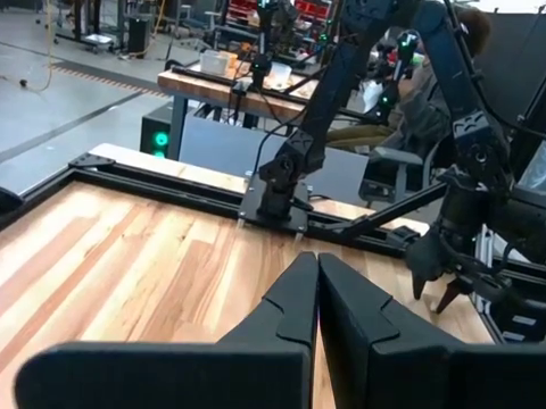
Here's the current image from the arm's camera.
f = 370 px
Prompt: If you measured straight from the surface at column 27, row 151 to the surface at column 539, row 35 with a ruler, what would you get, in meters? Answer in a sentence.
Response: The direct distance between the surface at column 27, row 151 and the surface at column 539, row 35 works out to 3.93 m.

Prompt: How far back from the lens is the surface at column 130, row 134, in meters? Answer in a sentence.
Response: The distance between the lens and the surface at column 130, row 134 is 3.05 m.

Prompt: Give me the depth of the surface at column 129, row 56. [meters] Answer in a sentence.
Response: The distance from the camera to the surface at column 129, row 56 is 5.22 m.

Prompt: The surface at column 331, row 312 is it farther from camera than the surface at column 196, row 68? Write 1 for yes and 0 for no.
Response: 0

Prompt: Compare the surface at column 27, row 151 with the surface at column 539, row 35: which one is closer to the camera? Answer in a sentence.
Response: Out of the surface at column 27, row 151 and the surface at column 539, row 35, closest to the camera is the surface at column 27, row 151.

